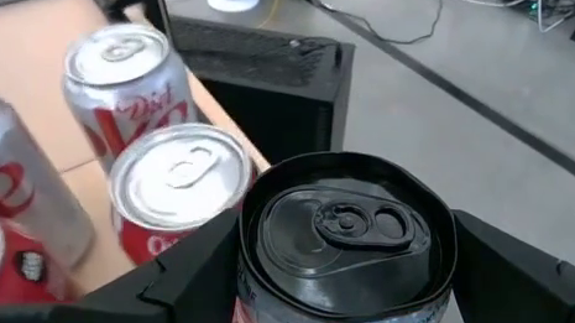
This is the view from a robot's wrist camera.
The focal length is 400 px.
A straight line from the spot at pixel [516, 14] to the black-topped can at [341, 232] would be 2643 mm long.
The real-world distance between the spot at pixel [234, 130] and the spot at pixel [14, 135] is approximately 229 mm.
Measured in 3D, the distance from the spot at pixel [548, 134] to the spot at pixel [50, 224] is 1785 mm.
